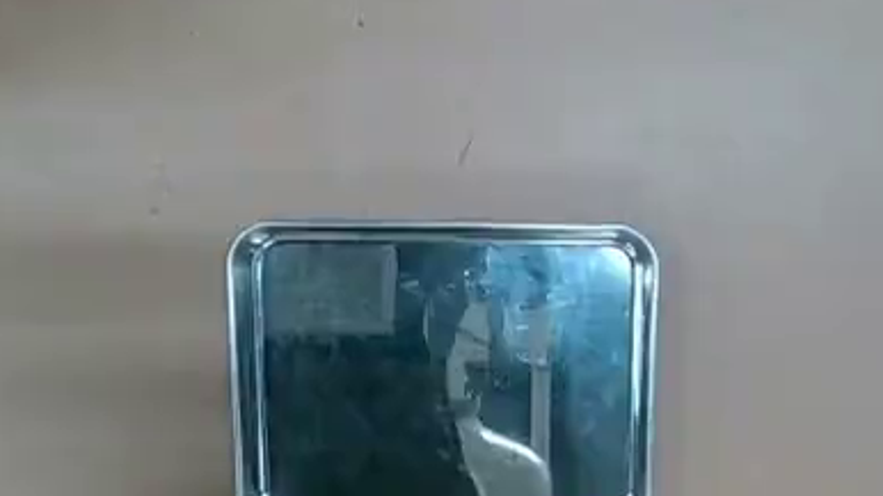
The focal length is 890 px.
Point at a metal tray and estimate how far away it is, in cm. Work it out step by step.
Pixel: (444, 378)
Edges: (233, 379), (652, 383)
Span in pixels = √((652 - 233)² + (383 - 379)²) = 419 px
Actual span ≈ 26.9 cm
Distance from the camera = focal length · actual span / span in pixels = 890 · 26.9 / 419 = 57.1 cm
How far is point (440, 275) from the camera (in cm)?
55.9
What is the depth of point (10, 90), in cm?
54.8
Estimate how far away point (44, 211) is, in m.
0.559
